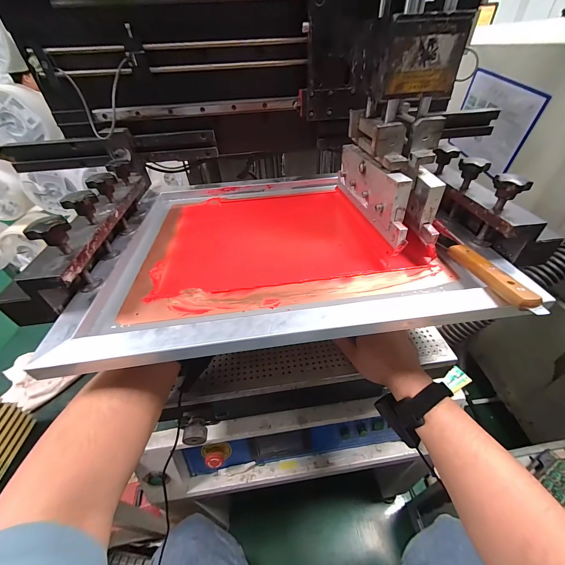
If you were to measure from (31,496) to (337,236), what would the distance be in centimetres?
42.4

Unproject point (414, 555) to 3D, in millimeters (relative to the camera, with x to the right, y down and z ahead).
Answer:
(262, 538, 505)

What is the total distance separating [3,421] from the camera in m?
0.499

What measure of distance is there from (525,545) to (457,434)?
9.3 cm

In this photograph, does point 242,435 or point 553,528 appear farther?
point 242,435

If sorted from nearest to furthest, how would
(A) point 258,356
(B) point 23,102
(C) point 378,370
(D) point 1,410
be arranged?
1. (C) point 378,370
2. (A) point 258,356
3. (D) point 1,410
4. (B) point 23,102

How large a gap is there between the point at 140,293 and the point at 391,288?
30.7cm

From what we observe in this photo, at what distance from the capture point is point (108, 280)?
1.104ft

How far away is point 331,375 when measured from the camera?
1.326ft

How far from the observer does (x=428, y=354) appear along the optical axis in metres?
0.419

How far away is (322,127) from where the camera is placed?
0.554m

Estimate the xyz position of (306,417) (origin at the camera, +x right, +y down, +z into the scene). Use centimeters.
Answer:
(5.3, 28.2, 54.5)

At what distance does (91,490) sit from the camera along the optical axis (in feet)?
0.771

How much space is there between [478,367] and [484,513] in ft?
4.000

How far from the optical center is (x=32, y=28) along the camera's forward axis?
444mm

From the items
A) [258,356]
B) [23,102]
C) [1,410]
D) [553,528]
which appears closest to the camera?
[553,528]

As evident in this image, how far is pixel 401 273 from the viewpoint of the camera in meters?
0.330

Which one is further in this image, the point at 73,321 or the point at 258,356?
the point at 258,356

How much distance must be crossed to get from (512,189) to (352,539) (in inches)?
48.10

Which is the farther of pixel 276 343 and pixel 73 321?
pixel 276 343

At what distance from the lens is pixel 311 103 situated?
0.506 m

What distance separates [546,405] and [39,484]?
4.533ft

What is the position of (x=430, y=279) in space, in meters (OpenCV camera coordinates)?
(0.184, -0.003, 0.318)
